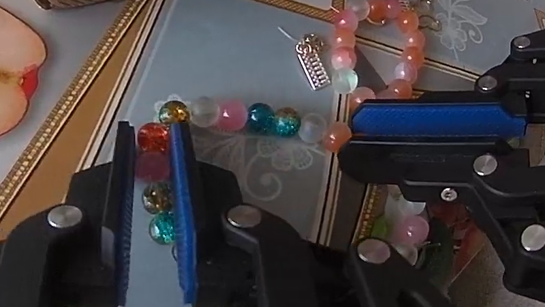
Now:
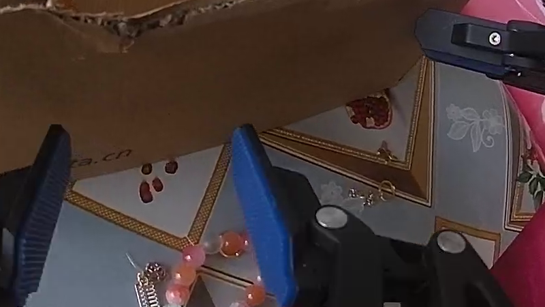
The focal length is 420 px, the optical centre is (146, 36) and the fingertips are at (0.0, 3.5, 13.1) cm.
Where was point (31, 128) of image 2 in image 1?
out of view
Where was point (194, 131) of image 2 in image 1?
out of view
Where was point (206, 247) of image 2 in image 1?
[356, 12]
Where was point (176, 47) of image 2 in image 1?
out of view
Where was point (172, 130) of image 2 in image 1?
out of view
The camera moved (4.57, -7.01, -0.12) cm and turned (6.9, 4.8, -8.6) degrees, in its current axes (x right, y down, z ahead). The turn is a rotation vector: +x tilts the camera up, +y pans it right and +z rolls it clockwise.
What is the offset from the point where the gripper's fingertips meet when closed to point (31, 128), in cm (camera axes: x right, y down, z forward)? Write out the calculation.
In image 1: out of view, so can't triangulate
Estimated depth ≈ 12.9 cm
Right of the camera ≈ -3.7 cm
Down from the camera ≈ 2.9 cm
Offset = (right, down, depth) - fingertips = (-3.7, 2.9, 12.9) - (0.0, 3.5, 13.1) = (-3.7, -0.6, -0.2) cm
Is that point where the fingertips would close? maybe
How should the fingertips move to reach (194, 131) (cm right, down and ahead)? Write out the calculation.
In image 1: out of view, so can't triangulate
Estimated depth ≈ 17.3 cm
Right of the camera = (x - centre x) * depth / focal length = (194 - 146) * 17.3 / 420 = 2.0 cm
Down from the camera = (y - centre y) * depth / focal length = (131 - 36) * 17.3 / 420 = 3.9 cm
Offset = (right, down, depth) - fingertips = (2.0, 3.9, 17.3) - (0.0, 3.5, 13.1) = (2.0, 0.4, 4.2) cm
Is that point where the fingertips would close? no
